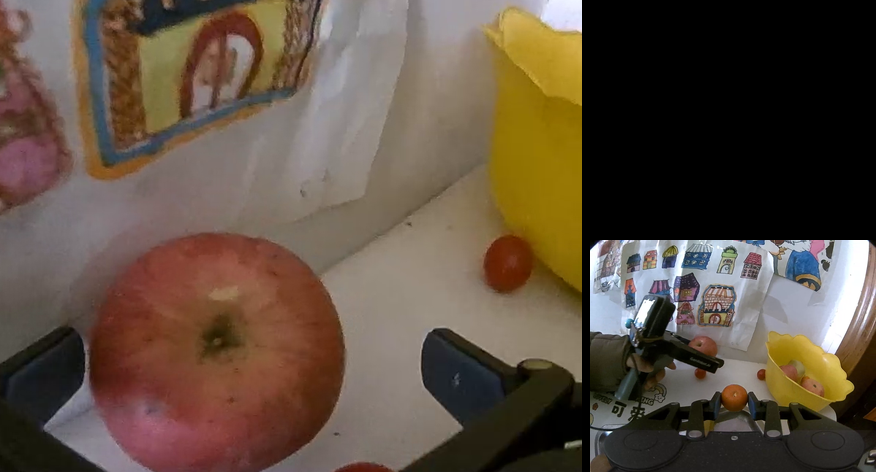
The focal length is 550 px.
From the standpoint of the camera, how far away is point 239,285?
13.0cm

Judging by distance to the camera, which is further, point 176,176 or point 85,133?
point 176,176

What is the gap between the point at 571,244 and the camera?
210mm

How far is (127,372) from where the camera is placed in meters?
0.119

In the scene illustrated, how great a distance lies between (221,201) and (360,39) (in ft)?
0.242

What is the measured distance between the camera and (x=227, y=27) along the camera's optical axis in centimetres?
12.7

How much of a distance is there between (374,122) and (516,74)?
64 mm

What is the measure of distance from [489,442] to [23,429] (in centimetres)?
7.0

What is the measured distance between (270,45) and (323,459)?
124mm

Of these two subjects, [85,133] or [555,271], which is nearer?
[85,133]

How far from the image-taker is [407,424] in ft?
0.566

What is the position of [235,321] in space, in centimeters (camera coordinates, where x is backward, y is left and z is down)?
(-12.6, 1.3, 2.0)

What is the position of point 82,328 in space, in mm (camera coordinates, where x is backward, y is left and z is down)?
(-136, 55, 25)

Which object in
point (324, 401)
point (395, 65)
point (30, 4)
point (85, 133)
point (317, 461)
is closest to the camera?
point (30, 4)

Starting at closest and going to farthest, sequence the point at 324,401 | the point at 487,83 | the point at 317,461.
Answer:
the point at 324,401, the point at 317,461, the point at 487,83

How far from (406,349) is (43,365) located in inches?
5.33

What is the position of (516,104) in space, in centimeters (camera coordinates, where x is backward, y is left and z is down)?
(-21.3, -9.7, -5.5)

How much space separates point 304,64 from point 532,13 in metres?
0.248

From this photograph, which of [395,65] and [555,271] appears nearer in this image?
[395,65]

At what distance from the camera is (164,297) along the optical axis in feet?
0.412

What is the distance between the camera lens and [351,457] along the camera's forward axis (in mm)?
160

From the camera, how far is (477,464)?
6.6cm

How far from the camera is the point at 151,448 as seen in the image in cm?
11.7
